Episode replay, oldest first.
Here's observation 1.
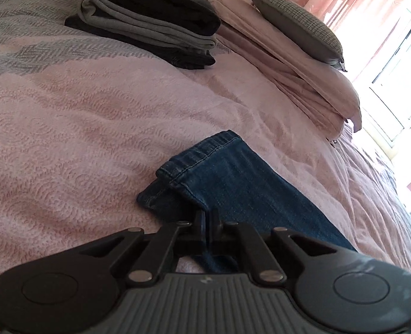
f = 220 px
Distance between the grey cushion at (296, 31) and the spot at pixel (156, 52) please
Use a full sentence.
Measured point to point, the grey cushion at (296, 31) and the spot at pixel (156, 52) are 0.508 m apart.
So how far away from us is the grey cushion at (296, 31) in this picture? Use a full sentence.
The grey cushion at (296, 31) lies at roughly 0.599 m from the camera.
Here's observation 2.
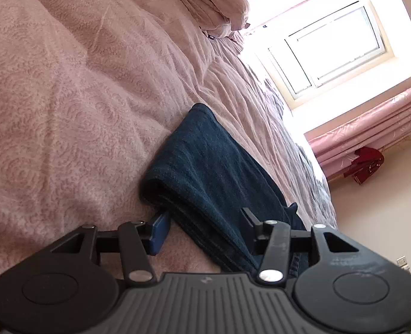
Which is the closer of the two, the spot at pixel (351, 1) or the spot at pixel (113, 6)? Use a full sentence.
Between the spot at pixel (351, 1) and the spot at pixel (113, 6), the one closer to the camera is the spot at pixel (113, 6).
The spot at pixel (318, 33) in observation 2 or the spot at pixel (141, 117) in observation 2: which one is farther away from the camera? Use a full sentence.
Of the spot at pixel (318, 33) in observation 2 and the spot at pixel (141, 117) in observation 2, the one farther from the camera is the spot at pixel (318, 33) in observation 2.
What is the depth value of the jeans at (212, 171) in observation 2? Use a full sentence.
The camera is separated from the jeans at (212, 171) in observation 2 by 0.224 m.
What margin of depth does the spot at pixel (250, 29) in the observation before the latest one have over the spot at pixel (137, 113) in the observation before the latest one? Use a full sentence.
Seen from the camera, the spot at pixel (250, 29) in the observation before the latest one lies further off than the spot at pixel (137, 113) in the observation before the latest one by about 0.393 m.
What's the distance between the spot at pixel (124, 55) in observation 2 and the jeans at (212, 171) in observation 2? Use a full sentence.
The distance separating the spot at pixel (124, 55) in observation 2 and the jeans at (212, 171) in observation 2 is roughly 0.151 m.
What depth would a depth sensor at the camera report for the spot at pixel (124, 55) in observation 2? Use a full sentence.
The spot at pixel (124, 55) in observation 2 is at a depth of 0.199 m.
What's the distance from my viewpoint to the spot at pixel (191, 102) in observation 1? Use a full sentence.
From where the picture was taken, the spot at pixel (191, 102) in observation 1 is about 0.295 m away.
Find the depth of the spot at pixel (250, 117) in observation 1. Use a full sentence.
In camera coordinates, the spot at pixel (250, 117) in observation 1 has a depth of 0.385 m.
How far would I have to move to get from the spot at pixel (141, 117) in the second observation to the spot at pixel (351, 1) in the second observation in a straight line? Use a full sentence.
The straight-line distance between the spot at pixel (141, 117) in the second observation and the spot at pixel (351, 1) in the second observation is 2.924 m.
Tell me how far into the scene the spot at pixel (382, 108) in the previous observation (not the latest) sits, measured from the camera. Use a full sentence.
The range from the camera to the spot at pixel (382, 108) in the previous observation (not the latest) is 1.933 m.
